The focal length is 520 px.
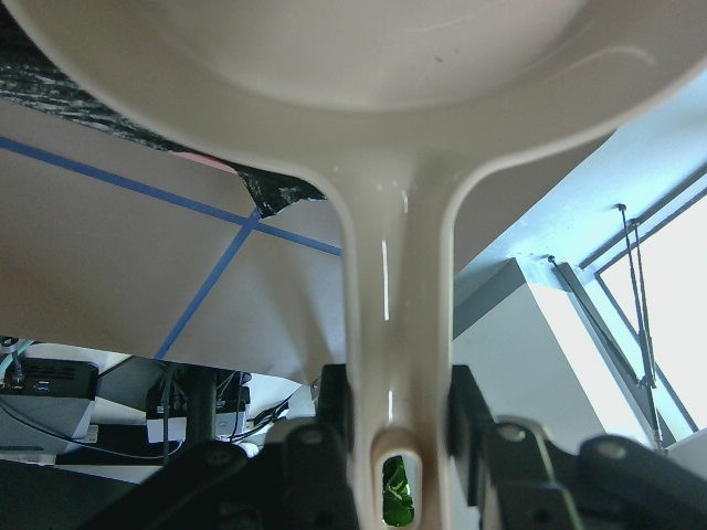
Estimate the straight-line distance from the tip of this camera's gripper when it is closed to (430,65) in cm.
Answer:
10.9

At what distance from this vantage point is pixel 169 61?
0.165m

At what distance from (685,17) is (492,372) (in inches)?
67.10

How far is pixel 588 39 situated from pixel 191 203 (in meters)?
0.339

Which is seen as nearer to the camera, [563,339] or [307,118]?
[307,118]

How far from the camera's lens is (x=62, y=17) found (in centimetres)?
12.9

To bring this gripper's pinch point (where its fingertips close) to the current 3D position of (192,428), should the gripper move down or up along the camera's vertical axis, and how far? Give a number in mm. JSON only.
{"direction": "down", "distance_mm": 177}

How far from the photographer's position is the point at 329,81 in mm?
180

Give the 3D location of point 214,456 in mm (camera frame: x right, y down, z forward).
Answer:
(-29, 38, 101)

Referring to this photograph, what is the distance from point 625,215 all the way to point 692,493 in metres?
1.826

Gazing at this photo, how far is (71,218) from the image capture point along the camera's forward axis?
415 millimetres

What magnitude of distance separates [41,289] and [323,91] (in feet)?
1.340

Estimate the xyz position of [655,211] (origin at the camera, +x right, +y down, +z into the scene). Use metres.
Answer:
(0.984, -0.177, 1.726)

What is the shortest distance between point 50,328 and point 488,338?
149.5 centimetres

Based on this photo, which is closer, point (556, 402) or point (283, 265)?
point (283, 265)

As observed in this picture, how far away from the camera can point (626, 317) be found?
1.751m

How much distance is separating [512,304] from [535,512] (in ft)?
5.654

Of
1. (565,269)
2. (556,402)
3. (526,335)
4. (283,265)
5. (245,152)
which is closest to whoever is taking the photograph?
(245,152)

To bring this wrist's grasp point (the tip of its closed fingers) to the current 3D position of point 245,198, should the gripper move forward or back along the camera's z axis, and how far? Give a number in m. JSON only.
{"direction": "forward", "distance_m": 0.274}

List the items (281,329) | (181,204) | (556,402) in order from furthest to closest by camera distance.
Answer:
(556,402) > (281,329) > (181,204)

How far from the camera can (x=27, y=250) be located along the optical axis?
1.412 feet

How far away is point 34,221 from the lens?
0.410 m

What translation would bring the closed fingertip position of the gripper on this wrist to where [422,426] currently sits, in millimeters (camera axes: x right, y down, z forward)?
(6, 7, -14)

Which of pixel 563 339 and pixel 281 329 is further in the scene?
pixel 563 339

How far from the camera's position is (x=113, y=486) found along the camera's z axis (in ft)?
2.022

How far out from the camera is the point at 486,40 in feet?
0.564

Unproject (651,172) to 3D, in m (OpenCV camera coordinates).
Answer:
(0.888, -0.281, 1.580)
